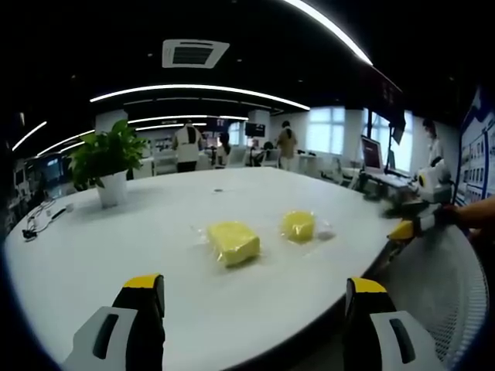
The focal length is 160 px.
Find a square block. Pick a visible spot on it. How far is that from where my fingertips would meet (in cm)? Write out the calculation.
Where the fingertips would meet: at (253, 265), depth: about 12.4 cm
Square block: at (233, 241), depth: about 26.8 cm
Ahead = object depth - fingertip depth = 26.8 - 12.4 = 14.4 cm
Right of the fingertips: about -3.6 cm
Down from the fingertips: about 1.5 cm
Straight-line distance = sqrt(ahead^2 + right^2 + down^2) = sqrt(14.4^2 + (-3.6)^2 + 1.5^2) = 14.9 cm
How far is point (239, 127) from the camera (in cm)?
595.5
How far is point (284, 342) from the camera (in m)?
0.137
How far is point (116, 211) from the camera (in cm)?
42.1
